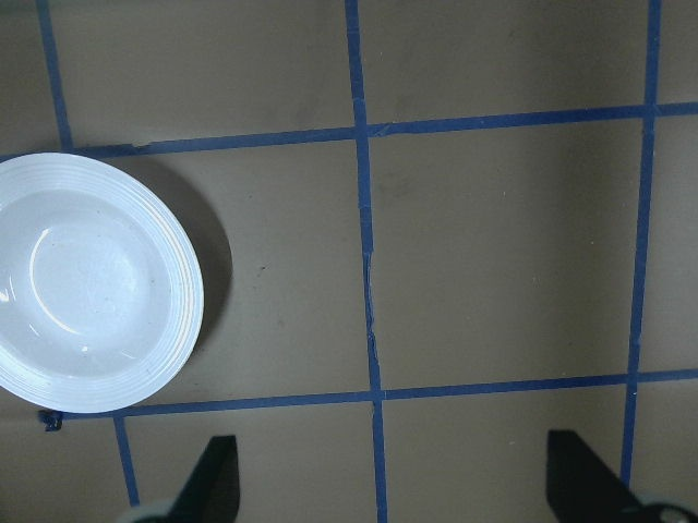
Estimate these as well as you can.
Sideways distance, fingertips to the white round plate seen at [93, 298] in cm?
23.9cm to the left.
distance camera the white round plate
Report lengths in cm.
Roughly 44.0cm.
